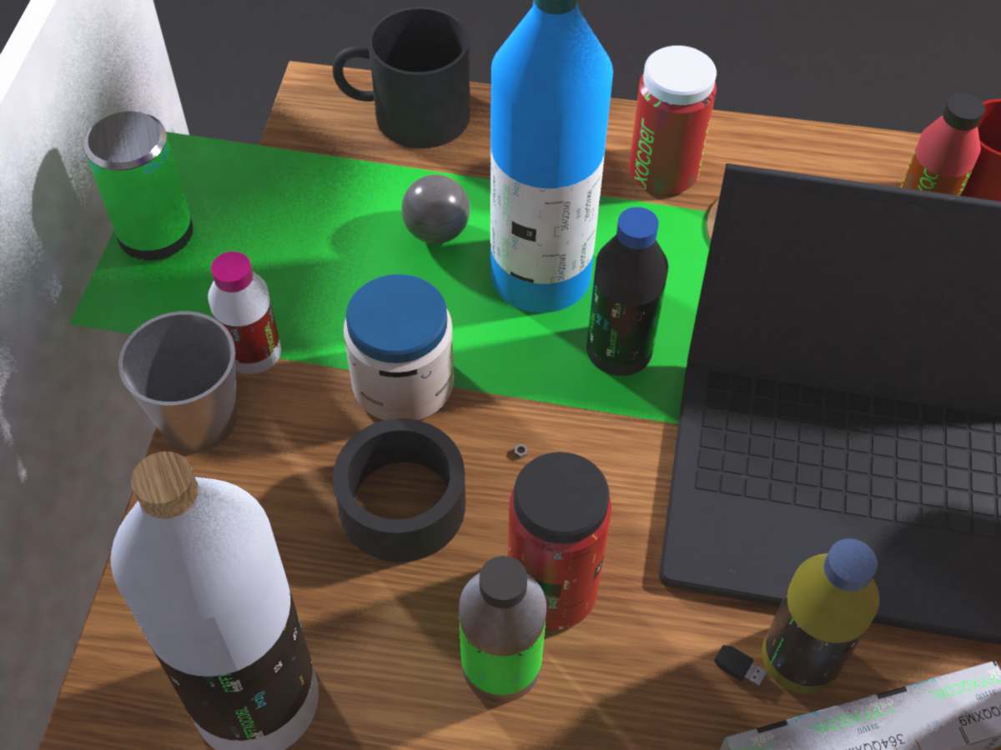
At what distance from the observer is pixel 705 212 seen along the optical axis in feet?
3.77

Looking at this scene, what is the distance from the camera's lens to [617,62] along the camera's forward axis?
7.579 feet

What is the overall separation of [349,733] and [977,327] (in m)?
0.56

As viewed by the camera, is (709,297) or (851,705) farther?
(709,297)

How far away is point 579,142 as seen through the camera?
0.92 metres

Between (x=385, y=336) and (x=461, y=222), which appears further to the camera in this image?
(x=461, y=222)

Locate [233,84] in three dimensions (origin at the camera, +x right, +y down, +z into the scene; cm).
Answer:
(-47.7, -52.1, 226.8)

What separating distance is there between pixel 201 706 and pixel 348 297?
41.2cm

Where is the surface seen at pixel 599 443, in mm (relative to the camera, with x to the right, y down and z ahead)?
(79, 55, 1009)

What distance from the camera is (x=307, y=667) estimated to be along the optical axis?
835mm

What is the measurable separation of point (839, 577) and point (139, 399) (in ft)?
1.67

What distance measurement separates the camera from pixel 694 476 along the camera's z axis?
979 millimetres

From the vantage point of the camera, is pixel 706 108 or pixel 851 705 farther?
pixel 706 108

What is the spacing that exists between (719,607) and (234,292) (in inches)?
17.10

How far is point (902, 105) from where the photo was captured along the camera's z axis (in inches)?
88.70

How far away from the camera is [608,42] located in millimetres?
2340

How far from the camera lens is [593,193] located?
986 mm
